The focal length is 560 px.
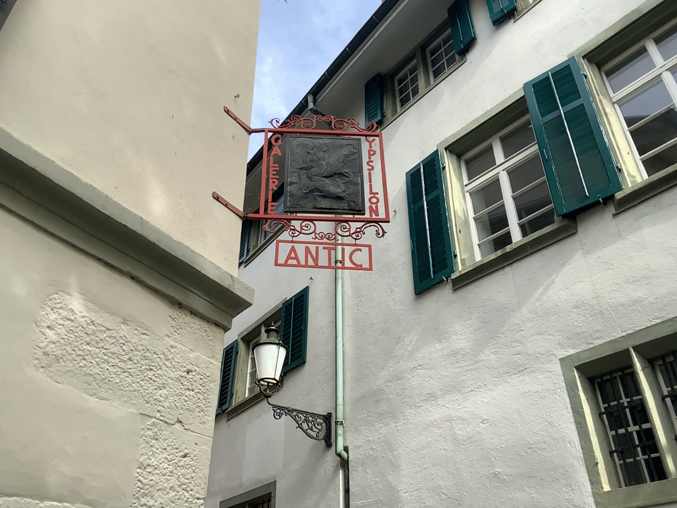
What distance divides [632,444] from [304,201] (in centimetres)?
342

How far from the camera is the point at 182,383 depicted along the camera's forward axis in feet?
6.68

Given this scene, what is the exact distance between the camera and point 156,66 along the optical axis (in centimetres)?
248

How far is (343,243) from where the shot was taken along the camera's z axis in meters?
2.63

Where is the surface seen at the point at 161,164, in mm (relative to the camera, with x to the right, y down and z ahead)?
(-703, -369, 2307)

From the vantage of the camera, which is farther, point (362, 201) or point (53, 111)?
point (362, 201)

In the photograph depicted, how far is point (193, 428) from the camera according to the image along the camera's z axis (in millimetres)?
2020

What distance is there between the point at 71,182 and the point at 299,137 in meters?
1.36

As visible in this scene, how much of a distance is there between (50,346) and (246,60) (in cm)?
204

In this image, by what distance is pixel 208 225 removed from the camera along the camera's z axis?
2.45 meters

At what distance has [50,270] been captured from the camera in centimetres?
172

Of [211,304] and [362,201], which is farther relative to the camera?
[362,201]

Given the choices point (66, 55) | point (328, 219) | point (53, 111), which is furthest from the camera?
point (328, 219)

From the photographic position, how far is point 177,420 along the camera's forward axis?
6.45 ft

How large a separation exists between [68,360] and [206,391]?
0.57 m

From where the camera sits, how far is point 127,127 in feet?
7.24

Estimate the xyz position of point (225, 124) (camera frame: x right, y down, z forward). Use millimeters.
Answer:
(-540, -648, 2814)

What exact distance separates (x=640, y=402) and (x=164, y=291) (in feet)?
12.8

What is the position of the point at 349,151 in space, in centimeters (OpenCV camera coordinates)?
(8, -53, 289)

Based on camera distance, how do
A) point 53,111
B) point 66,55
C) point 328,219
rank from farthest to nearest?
point 328,219
point 66,55
point 53,111

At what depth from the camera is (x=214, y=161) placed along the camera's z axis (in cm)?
263

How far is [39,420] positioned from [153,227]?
76 centimetres
